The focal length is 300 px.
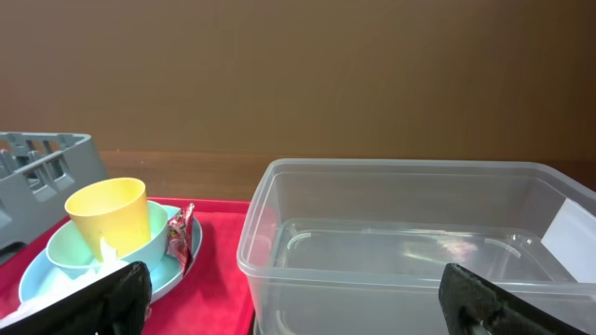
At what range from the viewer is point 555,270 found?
0.31 m

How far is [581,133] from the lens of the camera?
53.5 centimetres

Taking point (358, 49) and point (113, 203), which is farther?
point (358, 49)

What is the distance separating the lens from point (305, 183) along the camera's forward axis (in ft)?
1.21

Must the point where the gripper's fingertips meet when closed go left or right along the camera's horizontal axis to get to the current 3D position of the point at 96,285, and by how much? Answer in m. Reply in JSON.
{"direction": "left", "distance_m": 0.049}

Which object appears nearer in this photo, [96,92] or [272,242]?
[272,242]

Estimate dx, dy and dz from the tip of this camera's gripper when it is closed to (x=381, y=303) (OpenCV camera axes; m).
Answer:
(0.061, 0.063, 0.120)

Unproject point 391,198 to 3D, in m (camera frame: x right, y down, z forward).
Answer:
(0.117, 0.039, 0.368)

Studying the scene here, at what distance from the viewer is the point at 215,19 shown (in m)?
0.52

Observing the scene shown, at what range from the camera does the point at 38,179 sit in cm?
38.5

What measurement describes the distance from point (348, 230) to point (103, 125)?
0.56 metres

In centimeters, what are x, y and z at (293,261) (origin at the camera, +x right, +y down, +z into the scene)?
(-0.2, 10.8, 34.6)

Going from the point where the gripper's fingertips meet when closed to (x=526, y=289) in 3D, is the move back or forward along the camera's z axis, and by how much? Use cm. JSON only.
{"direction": "forward", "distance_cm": 9.0}

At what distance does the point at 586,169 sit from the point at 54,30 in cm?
98.6

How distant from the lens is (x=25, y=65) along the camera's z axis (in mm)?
592

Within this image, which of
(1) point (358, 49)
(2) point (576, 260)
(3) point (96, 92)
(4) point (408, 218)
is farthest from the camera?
(3) point (96, 92)

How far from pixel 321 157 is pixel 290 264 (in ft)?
1.01

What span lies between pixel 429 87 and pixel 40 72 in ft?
2.46

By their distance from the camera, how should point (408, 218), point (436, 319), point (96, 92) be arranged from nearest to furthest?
point (436, 319), point (408, 218), point (96, 92)

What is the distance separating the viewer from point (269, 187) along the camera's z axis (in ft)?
1.03

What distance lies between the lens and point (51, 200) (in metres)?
0.39

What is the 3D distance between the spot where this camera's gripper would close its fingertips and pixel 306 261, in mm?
261

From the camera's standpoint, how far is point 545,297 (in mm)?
185

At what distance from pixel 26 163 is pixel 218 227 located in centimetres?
38.5

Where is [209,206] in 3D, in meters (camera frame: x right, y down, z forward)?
(-0.125, 0.057, 0.436)

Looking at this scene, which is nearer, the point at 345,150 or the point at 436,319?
the point at 436,319

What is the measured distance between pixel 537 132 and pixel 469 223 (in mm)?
312
